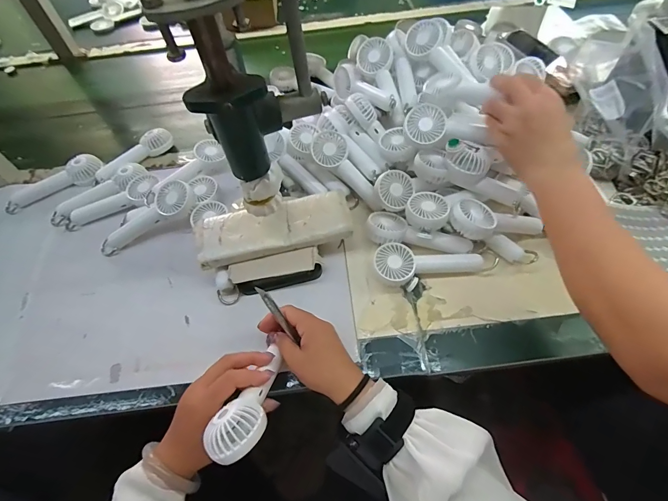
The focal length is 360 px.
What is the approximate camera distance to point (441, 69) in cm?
55.1

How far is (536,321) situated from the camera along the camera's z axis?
1.491 feet

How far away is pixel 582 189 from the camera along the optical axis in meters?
0.374

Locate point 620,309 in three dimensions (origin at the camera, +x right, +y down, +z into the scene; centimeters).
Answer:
(26.0, 5.4, 32.7)

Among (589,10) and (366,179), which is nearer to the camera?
(366,179)

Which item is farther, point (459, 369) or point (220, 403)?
point (459, 369)

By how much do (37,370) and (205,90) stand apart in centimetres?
41.3

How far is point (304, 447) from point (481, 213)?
415mm

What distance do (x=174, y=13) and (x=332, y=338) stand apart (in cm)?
32.3

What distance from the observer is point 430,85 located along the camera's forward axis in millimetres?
524

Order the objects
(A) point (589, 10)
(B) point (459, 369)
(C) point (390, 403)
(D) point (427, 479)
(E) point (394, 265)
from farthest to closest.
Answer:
(A) point (589, 10) → (E) point (394, 265) → (B) point (459, 369) → (C) point (390, 403) → (D) point (427, 479)

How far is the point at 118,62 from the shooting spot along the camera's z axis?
90.5 cm

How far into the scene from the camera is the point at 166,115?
974 mm

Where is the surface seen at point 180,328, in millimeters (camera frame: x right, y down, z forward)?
(-205, 104, 480)

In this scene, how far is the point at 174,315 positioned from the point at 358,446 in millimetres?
293

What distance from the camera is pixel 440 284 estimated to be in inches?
19.40

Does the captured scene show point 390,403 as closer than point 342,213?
Yes

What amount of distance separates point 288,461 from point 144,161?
555 millimetres

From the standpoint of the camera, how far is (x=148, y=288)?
1.681ft

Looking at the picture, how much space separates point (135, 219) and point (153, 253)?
0.210 feet

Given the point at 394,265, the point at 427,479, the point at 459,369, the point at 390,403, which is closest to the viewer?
the point at 427,479

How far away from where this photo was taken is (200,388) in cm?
37.0

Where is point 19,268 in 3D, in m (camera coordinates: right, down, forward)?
(-0.472, 0.026, 0.539)
